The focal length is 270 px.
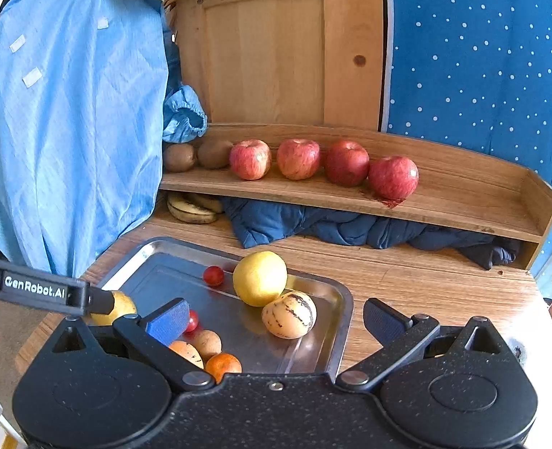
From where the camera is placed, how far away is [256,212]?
385mm

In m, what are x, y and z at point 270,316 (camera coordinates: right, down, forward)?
(-0.005, 0.085, 0.240)

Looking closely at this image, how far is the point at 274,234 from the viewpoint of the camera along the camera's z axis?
0.386m

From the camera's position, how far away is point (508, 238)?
294 millimetres

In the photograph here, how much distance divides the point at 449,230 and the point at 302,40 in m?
0.361

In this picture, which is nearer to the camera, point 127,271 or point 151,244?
point 127,271

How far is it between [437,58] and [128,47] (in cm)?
47.5

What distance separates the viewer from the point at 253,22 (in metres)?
0.344

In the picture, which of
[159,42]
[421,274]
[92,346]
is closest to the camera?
[92,346]

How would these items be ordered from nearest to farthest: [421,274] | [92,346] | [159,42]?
[92,346], [421,274], [159,42]

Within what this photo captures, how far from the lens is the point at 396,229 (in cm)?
34.7

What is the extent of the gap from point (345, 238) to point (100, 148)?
395mm

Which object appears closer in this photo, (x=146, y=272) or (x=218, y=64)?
(x=146, y=272)

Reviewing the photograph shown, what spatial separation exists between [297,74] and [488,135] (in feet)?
1.070

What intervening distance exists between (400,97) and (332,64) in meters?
0.114

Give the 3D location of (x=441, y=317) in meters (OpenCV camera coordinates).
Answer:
(0.195, 0.107, 0.257)

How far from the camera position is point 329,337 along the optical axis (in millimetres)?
250

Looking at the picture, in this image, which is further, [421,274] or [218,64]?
[218,64]

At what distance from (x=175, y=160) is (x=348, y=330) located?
369 millimetres

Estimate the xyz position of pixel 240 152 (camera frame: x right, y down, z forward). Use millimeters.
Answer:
(-50, -103, 369)

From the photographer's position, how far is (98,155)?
339 mm

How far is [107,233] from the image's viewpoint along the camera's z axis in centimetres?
37.2

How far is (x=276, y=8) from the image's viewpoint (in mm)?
320
